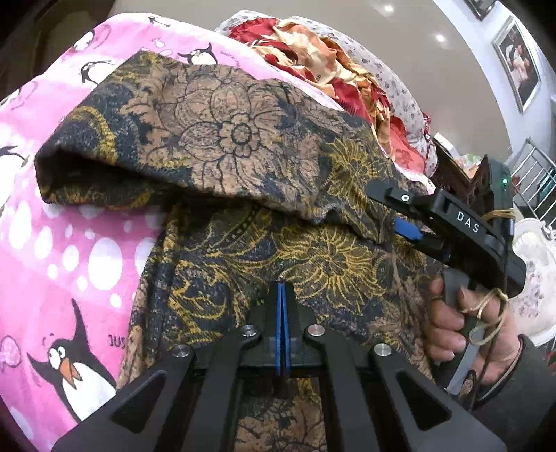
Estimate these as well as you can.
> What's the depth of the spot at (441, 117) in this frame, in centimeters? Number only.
102.3
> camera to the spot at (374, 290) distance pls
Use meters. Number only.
0.153
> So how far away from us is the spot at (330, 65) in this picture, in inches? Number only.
21.3
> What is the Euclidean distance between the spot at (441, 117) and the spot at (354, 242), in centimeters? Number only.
161.6
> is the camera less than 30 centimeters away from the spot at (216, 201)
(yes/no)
Yes.
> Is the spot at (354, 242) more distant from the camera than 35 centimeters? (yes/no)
No.
